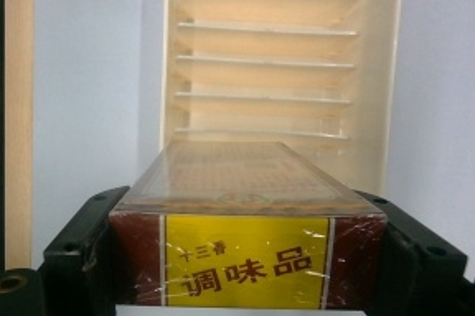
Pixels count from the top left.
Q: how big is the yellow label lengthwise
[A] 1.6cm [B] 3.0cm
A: [B] 3.0cm
